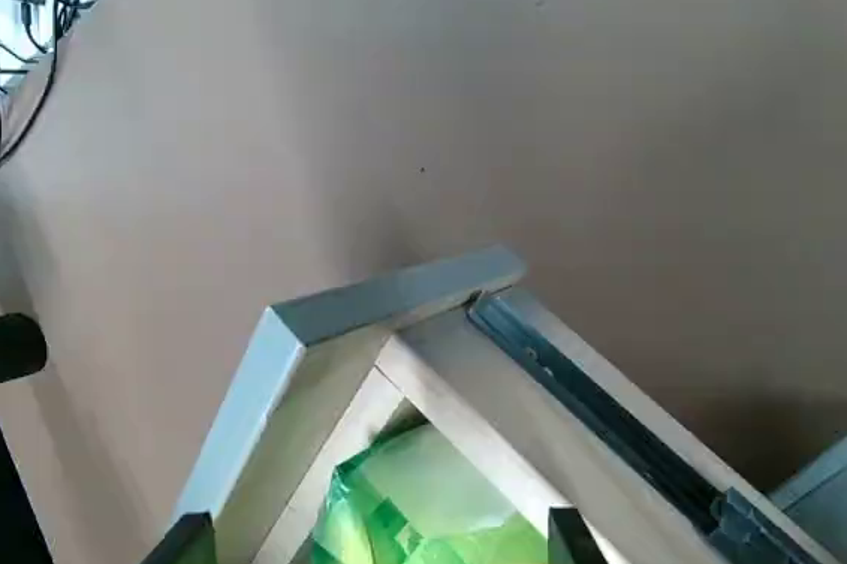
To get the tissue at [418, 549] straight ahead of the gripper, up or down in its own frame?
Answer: down
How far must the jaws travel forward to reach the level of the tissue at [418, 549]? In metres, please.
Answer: 0.024
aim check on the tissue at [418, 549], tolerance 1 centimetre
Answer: no
